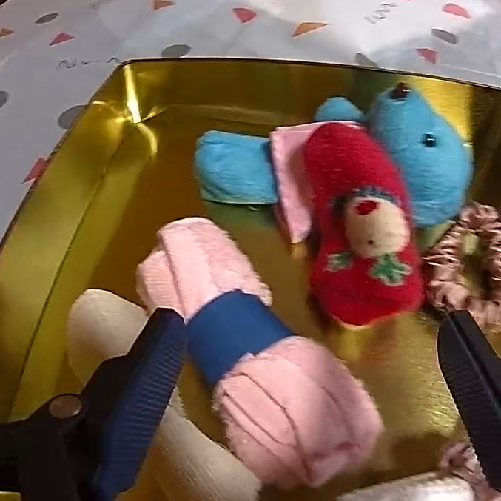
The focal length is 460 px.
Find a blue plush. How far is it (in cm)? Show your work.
Location: (417, 151)
Opposite edges: (394, 88), (456, 214)
Apparent size = sqrt((456 - 394)^2 + (214 - 88)^2) = 140 px
Physical size ≈ 7.6 cm
Distance = focal length * physical size / apparent size = 460 * 7.6 / 140 = 25.0 cm
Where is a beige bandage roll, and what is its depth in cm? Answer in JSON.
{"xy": [106, 328], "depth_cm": 16.1}
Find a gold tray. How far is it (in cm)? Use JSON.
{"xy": [46, 210], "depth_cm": 21.1}
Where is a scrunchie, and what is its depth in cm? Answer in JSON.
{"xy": [476, 262], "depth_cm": 24.6}
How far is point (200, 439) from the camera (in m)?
0.137
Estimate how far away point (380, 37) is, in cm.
43.2
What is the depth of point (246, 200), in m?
0.253
